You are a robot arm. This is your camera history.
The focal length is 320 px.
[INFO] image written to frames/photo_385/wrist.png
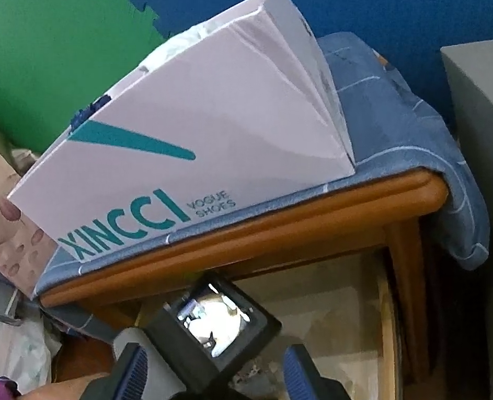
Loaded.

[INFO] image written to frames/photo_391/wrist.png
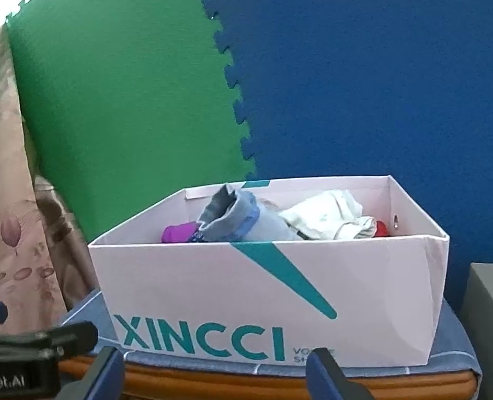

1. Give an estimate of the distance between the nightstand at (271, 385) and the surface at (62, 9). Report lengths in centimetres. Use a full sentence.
The nightstand at (271, 385) and the surface at (62, 9) sit about 91.2 cm from each other.
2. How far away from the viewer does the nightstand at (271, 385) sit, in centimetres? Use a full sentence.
Relative to the camera, the nightstand at (271, 385) sits at a depth of 23.0 cm.
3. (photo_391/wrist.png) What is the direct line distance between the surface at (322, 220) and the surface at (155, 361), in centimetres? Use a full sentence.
The direct distance between the surface at (322, 220) and the surface at (155, 361) works out to 19.8 cm.
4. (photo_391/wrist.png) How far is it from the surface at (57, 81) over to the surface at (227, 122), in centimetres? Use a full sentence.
Taking depth into account, the surface at (57, 81) and the surface at (227, 122) are 48.8 cm apart.
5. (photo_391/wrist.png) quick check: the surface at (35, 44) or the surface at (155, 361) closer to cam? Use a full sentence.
Between the surface at (35, 44) and the surface at (155, 361), the one that comes first in depth is the surface at (155, 361).
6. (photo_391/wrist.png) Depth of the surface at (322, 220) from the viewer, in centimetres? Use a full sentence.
The surface at (322, 220) is at a depth of 28.0 cm.
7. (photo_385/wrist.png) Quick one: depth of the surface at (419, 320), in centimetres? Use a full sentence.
The picture puts the surface at (419, 320) at a depth of 31.4 cm.
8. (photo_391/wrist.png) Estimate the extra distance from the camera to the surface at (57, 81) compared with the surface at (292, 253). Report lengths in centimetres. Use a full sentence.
From the viewpoint, the surface at (57, 81) is farther than the surface at (292, 253) by approximately 50.0 cm.
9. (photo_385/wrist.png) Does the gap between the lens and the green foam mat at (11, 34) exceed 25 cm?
Yes.
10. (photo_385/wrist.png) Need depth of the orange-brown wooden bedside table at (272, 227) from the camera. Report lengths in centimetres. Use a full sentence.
Measured from the camera, the orange-brown wooden bedside table at (272, 227) is 21.4 cm away.
